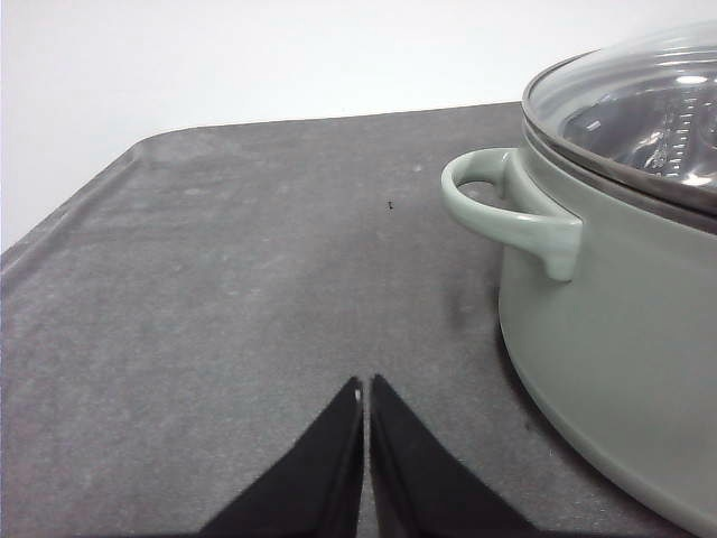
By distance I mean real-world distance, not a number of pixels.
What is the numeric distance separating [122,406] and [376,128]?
1.641 feet

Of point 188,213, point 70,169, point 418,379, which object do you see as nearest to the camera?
point 418,379

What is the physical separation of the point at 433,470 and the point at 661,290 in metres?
0.106

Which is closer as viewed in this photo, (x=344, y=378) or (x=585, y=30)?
(x=344, y=378)

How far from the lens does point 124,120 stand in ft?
2.396

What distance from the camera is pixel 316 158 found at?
0.612m

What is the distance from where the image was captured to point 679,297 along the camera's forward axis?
0.489 feet

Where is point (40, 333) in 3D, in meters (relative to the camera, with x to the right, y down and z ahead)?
(-0.235, 0.046, 0.362)

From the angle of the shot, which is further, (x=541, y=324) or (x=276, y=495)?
(x=541, y=324)

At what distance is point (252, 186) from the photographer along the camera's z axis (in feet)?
1.816

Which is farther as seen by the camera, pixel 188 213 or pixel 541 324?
pixel 188 213

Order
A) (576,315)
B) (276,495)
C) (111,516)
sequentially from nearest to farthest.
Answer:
(276,495), (576,315), (111,516)

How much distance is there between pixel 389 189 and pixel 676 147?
10.39 inches

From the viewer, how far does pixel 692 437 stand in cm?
16.2

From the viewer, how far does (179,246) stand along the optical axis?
1.483ft

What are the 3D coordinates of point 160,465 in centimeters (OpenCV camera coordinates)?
(-10.7, 10.0, 25.9)

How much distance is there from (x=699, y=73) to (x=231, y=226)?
14.77 inches

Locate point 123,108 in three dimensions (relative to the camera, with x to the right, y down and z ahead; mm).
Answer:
(-351, -226, 721)

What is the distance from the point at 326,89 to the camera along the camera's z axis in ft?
2.314

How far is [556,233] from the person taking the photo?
176mm

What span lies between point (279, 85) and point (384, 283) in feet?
1.454

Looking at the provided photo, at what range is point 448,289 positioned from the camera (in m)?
0.359

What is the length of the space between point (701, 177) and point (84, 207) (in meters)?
0.561
